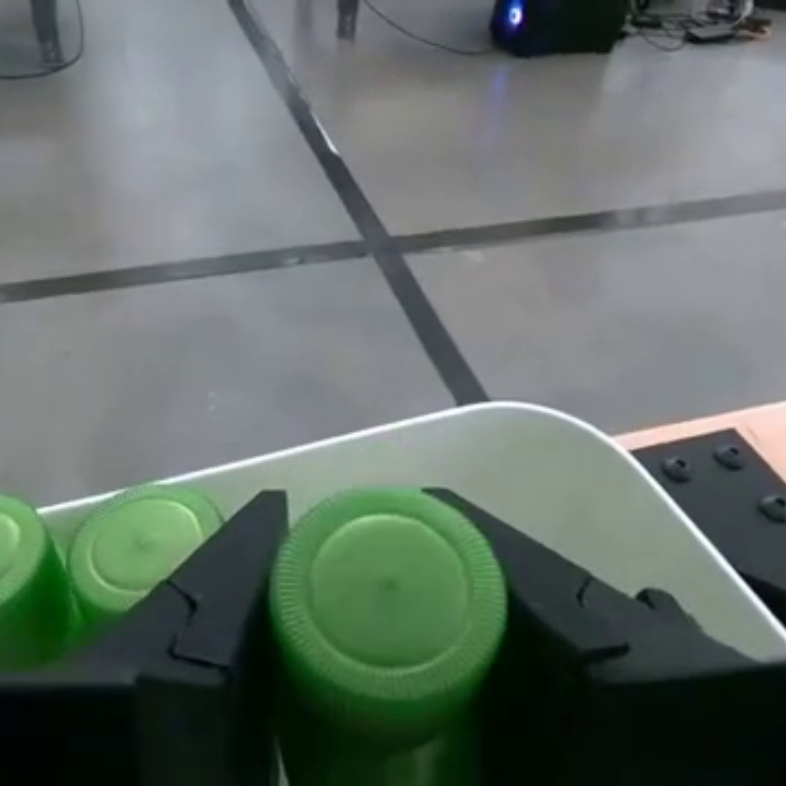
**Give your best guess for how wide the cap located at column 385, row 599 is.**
Side to side, the width of the cap located at column 385, row 599 is about 2.3 cm.

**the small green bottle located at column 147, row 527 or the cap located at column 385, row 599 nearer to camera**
Of the small green bottle located at column 147, row 527 and the cap located at column 385, row 599, the shallower in depth is the cap.

